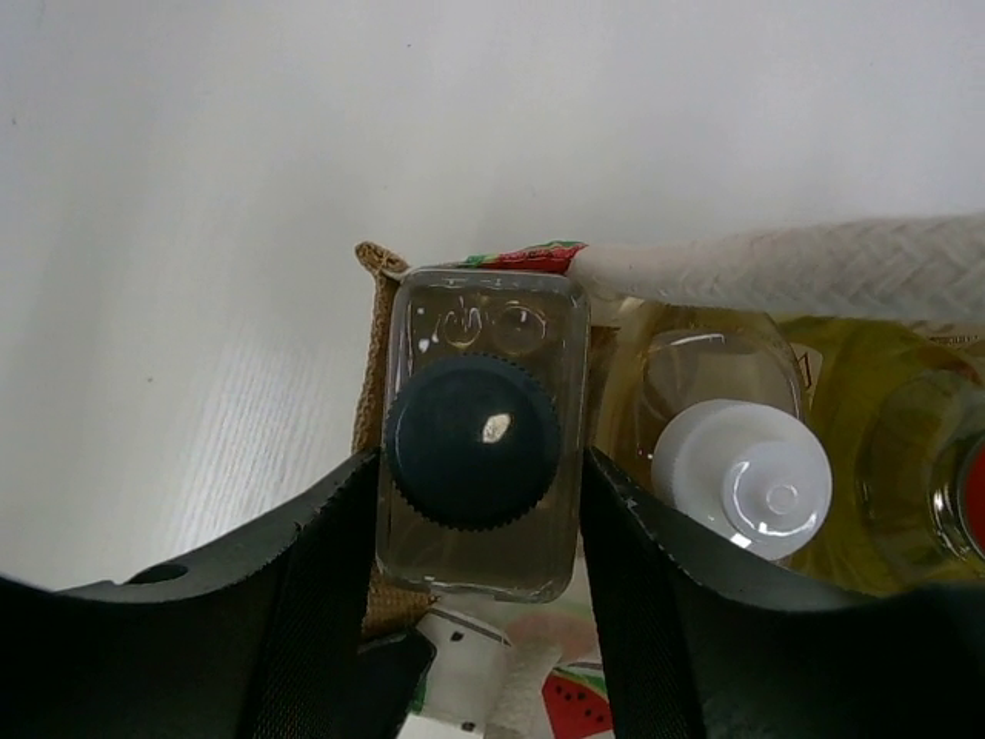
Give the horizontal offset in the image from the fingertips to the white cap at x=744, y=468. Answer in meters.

right 0.048 meters

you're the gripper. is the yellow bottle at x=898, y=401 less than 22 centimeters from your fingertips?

yes

